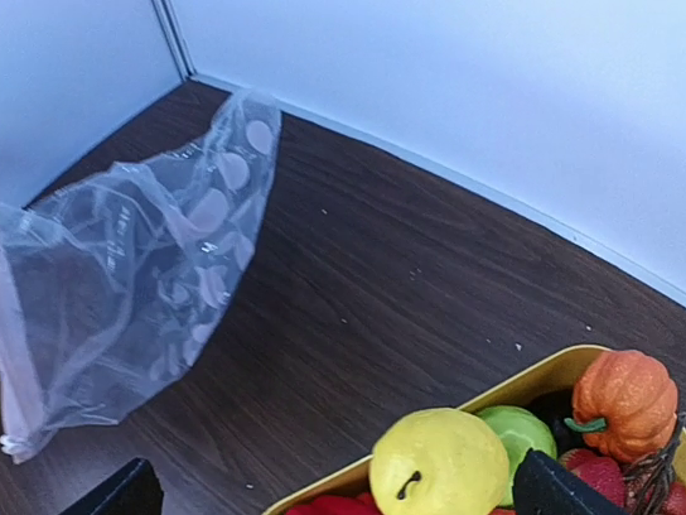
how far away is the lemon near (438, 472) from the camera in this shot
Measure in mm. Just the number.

189

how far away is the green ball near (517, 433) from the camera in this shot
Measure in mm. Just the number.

246

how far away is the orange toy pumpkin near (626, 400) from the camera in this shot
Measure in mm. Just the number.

214

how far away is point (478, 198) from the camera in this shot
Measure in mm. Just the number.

519

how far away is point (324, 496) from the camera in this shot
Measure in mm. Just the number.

250

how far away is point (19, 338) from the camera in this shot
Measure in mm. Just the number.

195

